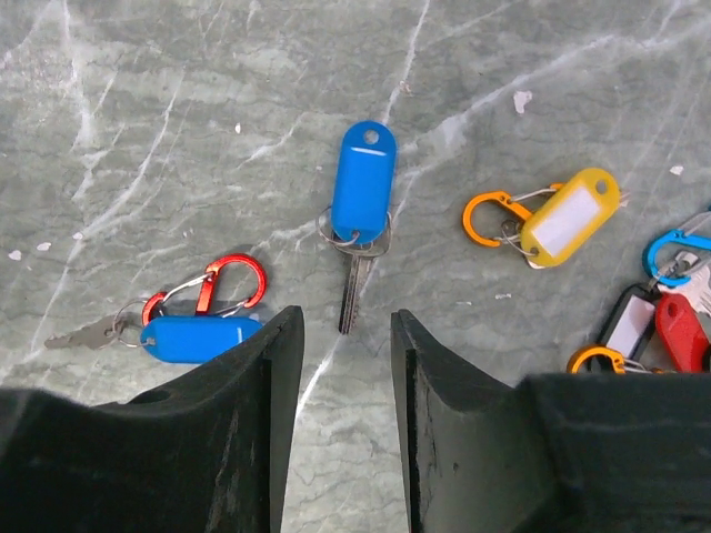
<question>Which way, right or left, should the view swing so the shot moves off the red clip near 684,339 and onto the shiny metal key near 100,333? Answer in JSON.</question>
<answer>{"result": "left"}</answer>
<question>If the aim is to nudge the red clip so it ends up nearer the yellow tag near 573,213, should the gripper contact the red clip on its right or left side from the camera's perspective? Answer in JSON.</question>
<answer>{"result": "right"}</answer>
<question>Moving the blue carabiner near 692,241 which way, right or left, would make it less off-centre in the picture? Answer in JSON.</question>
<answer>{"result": "left"}</answer>
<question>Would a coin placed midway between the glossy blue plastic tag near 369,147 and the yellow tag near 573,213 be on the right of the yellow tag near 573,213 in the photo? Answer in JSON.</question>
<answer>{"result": "no"}</answer>
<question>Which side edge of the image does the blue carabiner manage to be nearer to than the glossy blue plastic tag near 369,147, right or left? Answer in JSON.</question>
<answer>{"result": "right"}</answer>
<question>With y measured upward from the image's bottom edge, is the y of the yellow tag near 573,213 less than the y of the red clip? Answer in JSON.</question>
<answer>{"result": "no"}</answer>
